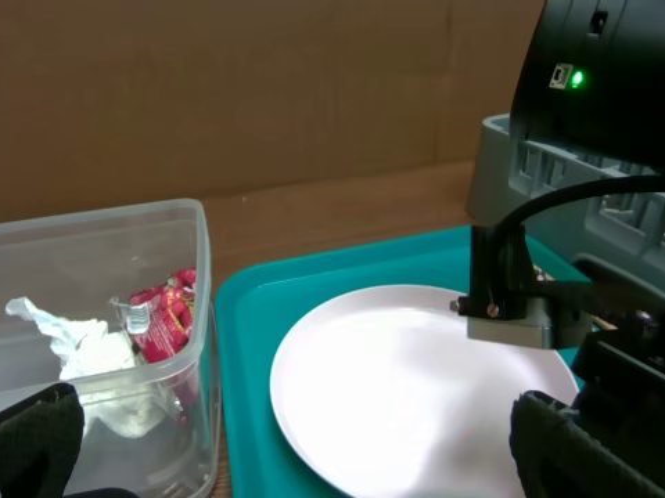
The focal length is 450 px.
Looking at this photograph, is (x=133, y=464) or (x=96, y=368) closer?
(x=133, y=464)

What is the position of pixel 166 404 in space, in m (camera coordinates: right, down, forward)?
(-0.076, 0.072, 0.202)

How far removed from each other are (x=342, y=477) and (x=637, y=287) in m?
0.262

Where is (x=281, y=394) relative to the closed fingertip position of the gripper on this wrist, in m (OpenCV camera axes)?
(-0.024, 0.057, 0.182)

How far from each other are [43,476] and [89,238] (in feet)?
0.917

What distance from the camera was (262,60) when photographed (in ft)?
1.751

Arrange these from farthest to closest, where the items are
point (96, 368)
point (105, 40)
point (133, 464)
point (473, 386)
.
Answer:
1. point (105, 40)
2. point (473, 386)
3. point (96, 368)
4. point (133, 464)

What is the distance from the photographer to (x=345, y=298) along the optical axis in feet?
1.151

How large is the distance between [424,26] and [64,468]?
59.7 centimetres

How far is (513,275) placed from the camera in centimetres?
19.0

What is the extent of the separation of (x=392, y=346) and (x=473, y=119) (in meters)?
0.432

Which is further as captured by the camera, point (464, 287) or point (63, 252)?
point (464, 287)

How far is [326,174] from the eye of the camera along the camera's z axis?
0.629 metres

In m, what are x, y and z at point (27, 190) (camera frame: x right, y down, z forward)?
(-0.390, -0.075, 0.544)

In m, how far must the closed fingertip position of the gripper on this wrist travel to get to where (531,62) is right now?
0.122

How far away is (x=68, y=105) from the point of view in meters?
0.508

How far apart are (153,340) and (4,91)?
0.408 m

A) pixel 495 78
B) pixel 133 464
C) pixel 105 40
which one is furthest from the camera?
pixel 495 78

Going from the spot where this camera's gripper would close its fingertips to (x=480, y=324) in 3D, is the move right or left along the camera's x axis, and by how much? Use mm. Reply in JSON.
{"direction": "right", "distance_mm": 72}

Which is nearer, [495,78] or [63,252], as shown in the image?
[63,252]

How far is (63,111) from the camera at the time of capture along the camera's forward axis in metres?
0.509

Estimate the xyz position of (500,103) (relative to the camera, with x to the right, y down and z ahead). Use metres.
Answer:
(0.233, -0.203, 0.642)

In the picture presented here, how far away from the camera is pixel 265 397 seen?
0.984 ft

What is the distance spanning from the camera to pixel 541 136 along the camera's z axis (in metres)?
0.152

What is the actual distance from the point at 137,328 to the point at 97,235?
0.083 metres

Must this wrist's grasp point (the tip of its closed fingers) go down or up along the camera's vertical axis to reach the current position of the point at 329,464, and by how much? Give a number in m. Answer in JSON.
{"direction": "down", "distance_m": 0.084}

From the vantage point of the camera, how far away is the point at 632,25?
0.415ft
